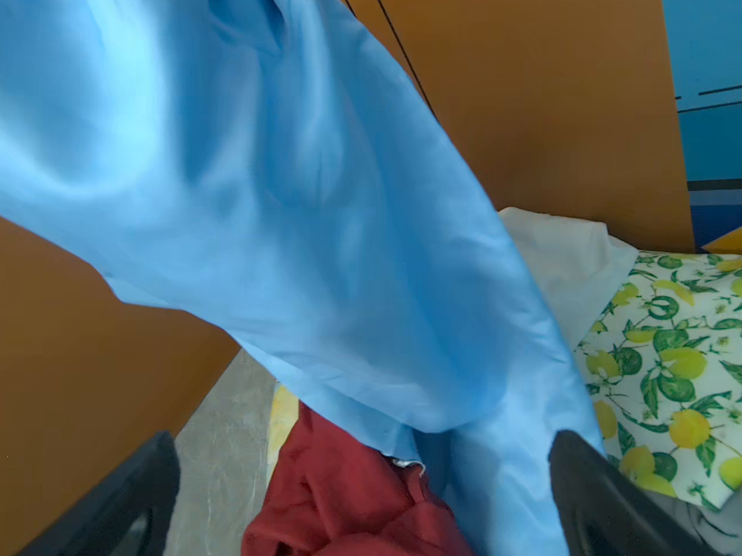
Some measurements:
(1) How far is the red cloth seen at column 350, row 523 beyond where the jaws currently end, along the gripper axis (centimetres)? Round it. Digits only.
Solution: 9
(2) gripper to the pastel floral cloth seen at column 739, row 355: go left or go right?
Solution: right
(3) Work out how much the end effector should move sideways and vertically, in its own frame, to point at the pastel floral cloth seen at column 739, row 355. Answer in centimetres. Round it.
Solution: right: 24 / down: 9
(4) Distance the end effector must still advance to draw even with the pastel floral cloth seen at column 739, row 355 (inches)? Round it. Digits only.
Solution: 5
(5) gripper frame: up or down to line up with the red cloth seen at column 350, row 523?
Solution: down
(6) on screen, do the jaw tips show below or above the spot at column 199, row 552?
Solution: above
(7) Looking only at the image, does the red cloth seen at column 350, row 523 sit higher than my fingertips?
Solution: no
